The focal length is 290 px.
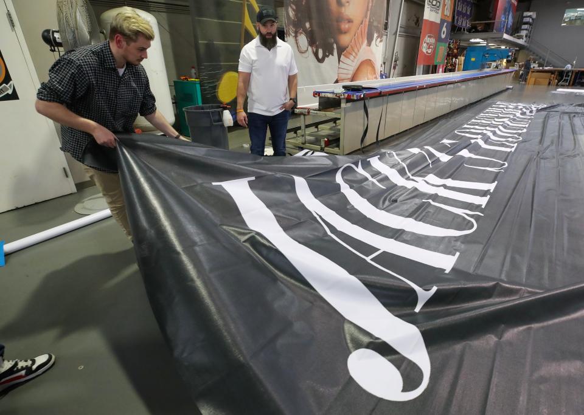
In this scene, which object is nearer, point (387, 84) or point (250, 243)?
point (250, 243)

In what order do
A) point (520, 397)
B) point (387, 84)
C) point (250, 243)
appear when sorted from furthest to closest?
point (387, 84) > point (250, 243) > point (520, 397)

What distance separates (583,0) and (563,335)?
20228mm

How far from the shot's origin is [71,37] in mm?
1808

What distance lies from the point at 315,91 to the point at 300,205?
239 centimetres

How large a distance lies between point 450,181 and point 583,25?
19.0 metres

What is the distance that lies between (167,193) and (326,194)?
83 cm

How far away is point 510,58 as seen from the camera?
13.2 metres

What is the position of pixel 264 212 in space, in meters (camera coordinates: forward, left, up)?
(1.31, 0.13, -0.02)

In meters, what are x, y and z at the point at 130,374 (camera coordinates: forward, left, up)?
(1.09, 0.61, -0.63)

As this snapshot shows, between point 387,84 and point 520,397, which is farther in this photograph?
point 387,84

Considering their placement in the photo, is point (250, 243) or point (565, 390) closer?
point (565, 390)

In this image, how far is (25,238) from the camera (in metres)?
1.90

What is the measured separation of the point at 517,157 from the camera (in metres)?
2.46

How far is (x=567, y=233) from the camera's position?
139 centimetres

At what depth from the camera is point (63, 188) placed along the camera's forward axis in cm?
259

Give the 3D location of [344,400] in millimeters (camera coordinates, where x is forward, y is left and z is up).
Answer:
(714, -130, -476)

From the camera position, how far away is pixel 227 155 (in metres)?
1.55

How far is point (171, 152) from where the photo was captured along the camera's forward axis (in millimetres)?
1357

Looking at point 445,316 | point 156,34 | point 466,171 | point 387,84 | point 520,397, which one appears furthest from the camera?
point 387,84

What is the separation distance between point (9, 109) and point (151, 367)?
7.77 ft

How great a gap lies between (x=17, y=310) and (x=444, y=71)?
12.1 meters

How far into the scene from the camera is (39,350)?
1.20m
